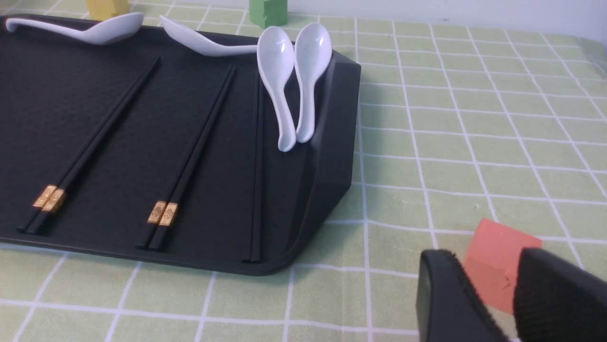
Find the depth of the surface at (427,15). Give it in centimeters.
62.5 centimeters.
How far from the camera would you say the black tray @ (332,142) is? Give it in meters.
0.341 meters.
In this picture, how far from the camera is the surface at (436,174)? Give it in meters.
0.377 meters.
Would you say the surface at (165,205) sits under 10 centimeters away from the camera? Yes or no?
No.
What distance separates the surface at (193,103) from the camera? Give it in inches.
16.8 inches.
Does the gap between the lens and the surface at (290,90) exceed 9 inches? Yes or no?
Yes.
